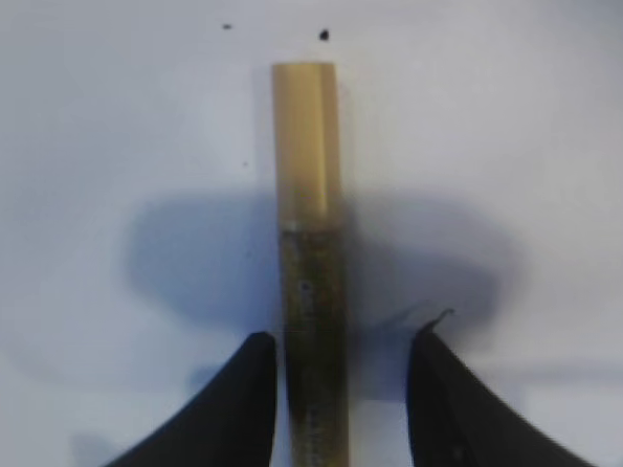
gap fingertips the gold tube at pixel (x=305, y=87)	6.4 centimeters.
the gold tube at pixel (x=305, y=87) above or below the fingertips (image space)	Above.
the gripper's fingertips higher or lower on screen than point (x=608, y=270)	Lower.
